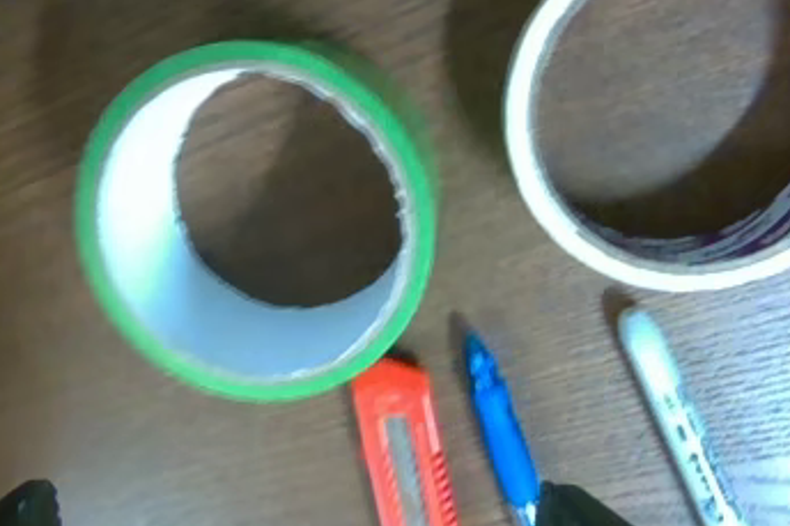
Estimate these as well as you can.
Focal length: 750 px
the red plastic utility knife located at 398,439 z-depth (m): 0.236
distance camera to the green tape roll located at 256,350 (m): 0.205
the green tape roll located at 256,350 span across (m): 0.088
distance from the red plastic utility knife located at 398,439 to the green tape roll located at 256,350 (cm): 6.2
